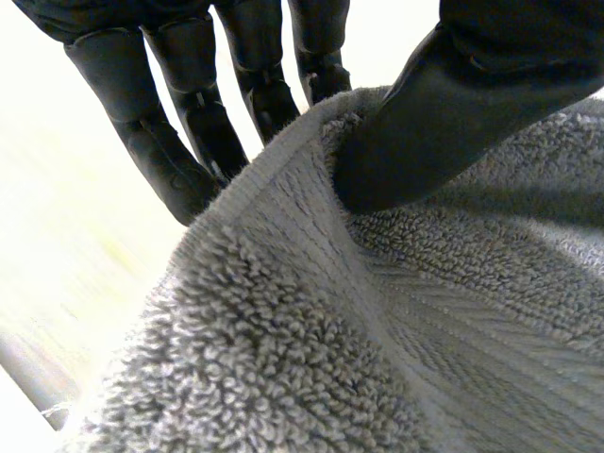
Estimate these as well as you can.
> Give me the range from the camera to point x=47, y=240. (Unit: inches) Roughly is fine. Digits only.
22
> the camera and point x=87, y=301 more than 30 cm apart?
Yes.
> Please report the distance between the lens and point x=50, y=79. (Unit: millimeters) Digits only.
585
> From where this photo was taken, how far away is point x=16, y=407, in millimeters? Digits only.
518
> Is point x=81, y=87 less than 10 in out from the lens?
No.
